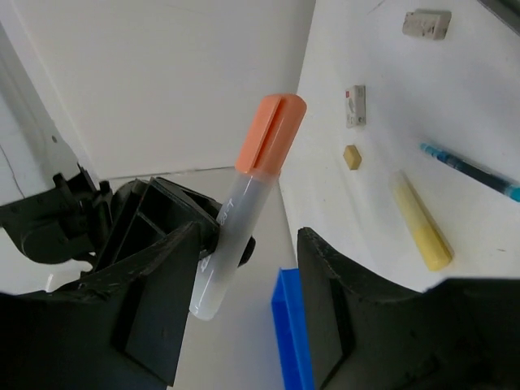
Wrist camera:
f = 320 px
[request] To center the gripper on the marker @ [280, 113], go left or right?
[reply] The marker @ [280, 113]? right.
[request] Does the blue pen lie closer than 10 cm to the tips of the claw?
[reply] No
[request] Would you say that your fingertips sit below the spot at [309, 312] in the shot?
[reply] No.
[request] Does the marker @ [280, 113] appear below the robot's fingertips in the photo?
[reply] No.
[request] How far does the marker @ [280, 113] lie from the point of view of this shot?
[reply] That's 15.2 cm.
